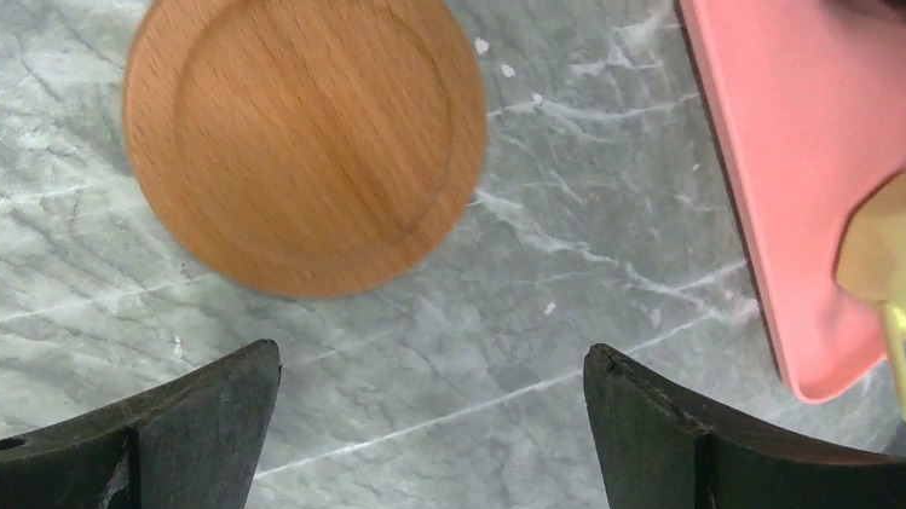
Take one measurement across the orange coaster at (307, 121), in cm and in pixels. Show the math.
Actual size ≈ 9.0 cm
Edges: (128, 148), (484, 148)
Size in pixels = 484 - 128 = 356 px
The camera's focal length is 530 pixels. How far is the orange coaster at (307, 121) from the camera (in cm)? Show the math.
Distance from the camera = focal length × actual size / size in pixels = 530 × 9.0 / 356 = 13.4 cm
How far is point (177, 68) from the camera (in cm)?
11.7
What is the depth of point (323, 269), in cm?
14.8
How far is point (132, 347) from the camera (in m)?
0.142
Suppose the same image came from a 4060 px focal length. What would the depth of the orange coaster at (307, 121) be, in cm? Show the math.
Distance from the camera = focal length × actual size / size in pixels = 4060 × 9.0 / 356 = 102.6 cm
